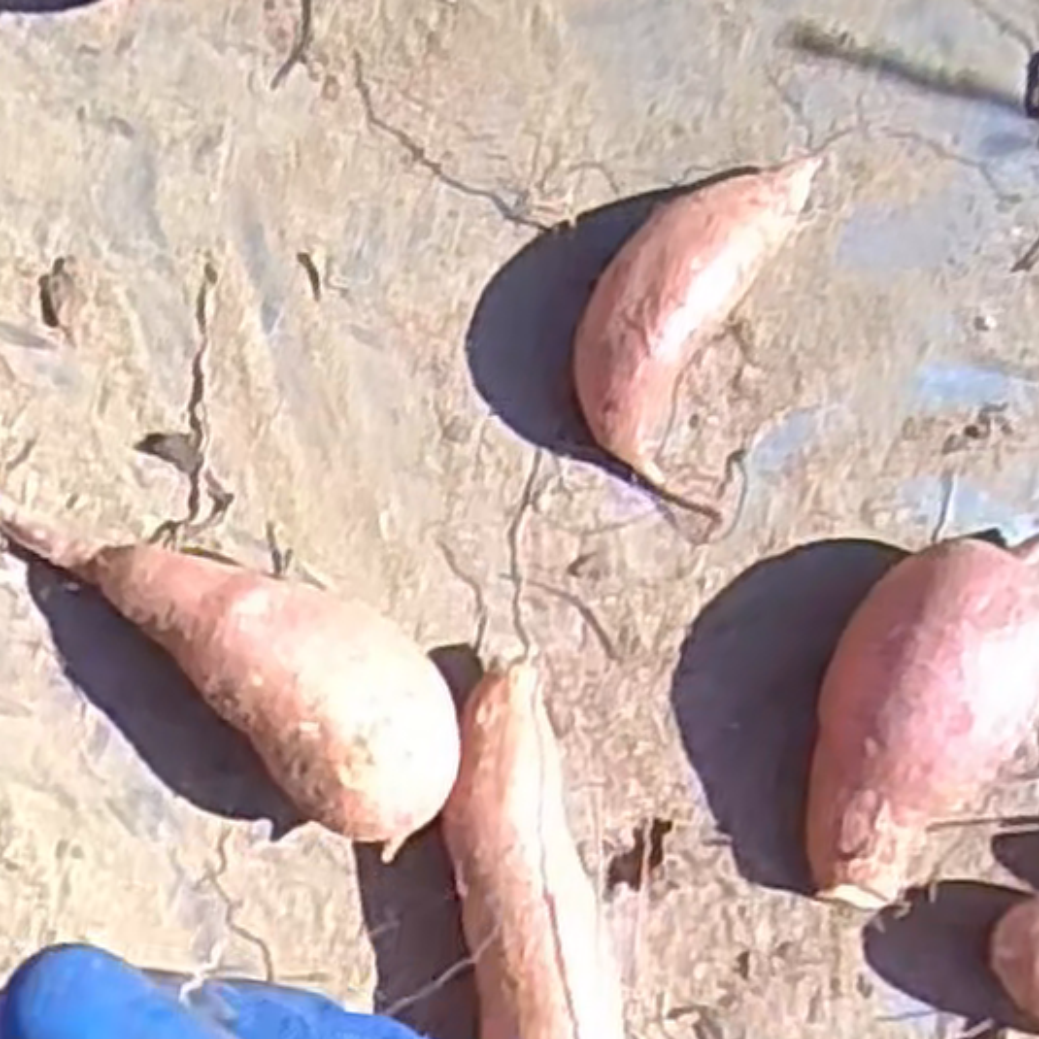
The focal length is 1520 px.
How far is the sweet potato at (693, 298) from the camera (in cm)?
38.9
